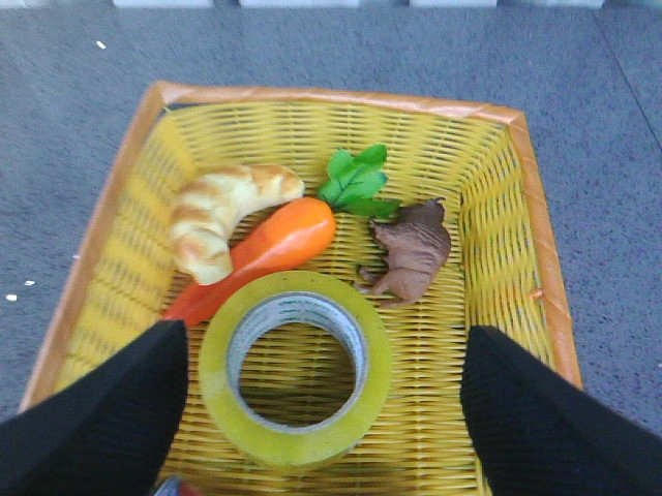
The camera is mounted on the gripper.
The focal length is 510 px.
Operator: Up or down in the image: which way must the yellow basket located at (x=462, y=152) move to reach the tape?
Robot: down
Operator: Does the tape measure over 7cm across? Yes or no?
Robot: yes
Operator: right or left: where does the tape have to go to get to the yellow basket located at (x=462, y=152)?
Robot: right
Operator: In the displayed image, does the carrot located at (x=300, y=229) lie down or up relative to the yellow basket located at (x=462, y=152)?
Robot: down
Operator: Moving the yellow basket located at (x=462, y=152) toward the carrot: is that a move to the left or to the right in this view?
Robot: left
